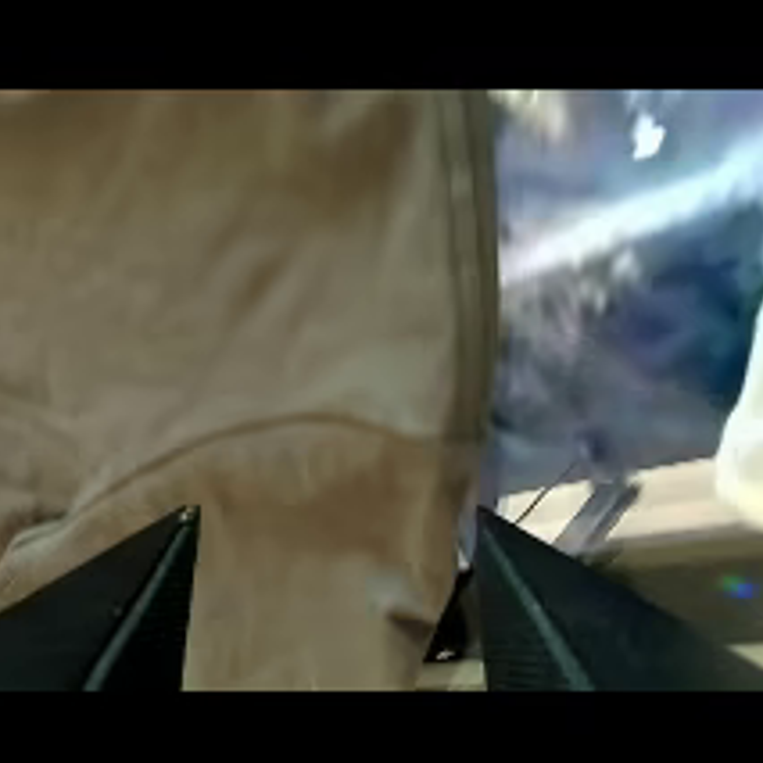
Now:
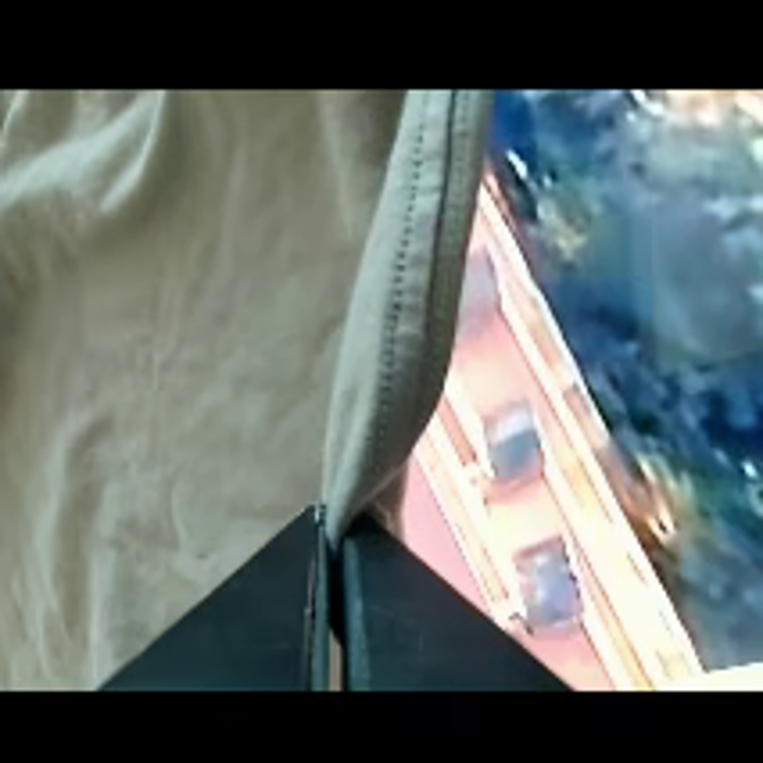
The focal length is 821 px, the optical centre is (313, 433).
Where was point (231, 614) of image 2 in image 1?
on the gripper
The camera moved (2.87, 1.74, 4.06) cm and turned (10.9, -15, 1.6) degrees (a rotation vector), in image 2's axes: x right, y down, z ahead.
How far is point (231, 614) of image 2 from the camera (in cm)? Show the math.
In image 1: it moves with the camera, so can't triangulate
Estimated depth ≈ 11.6 cm
